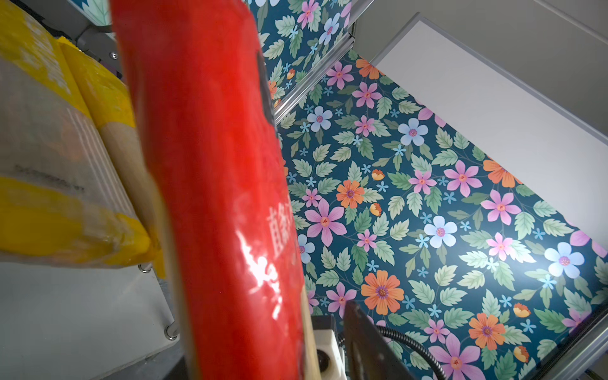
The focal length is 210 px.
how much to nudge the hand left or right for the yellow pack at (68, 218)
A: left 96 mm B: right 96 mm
A
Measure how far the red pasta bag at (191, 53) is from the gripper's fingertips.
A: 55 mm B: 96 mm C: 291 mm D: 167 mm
B
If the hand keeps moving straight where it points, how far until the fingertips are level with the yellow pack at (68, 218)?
14 mm
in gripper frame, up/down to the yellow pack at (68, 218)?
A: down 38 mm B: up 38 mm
B
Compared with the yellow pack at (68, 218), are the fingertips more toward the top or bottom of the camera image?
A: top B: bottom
B
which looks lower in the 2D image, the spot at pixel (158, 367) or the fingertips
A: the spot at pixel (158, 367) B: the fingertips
A
